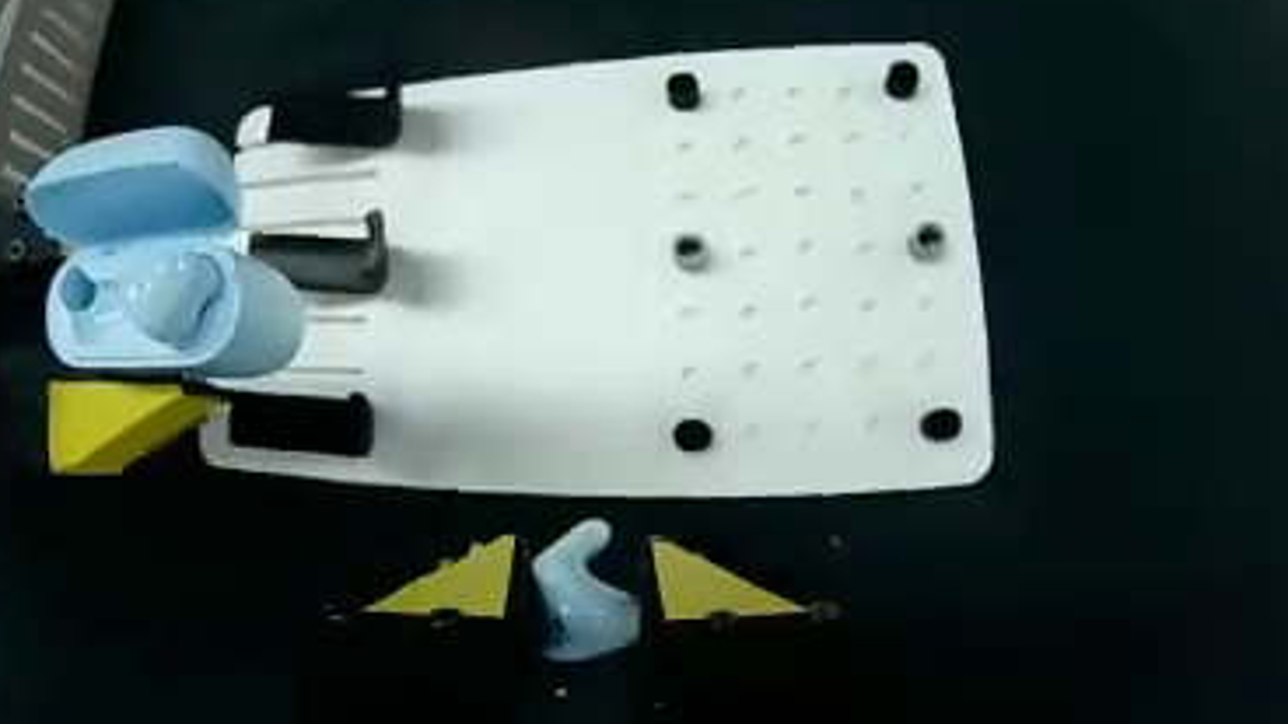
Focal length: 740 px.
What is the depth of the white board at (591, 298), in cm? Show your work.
Physical span ≈ 15.7 cm
Edges: (581, 68), (601, 495)
Span in pixels = √((601 - 581)² + (495 - 68)²) = 427 px
Distance from the camera = focal length × physical span / span in pixels = 740 × 15.7 / 427 = 27.2 cm
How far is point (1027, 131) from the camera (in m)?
0.24
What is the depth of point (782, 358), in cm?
23.4
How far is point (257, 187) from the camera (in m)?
0.30
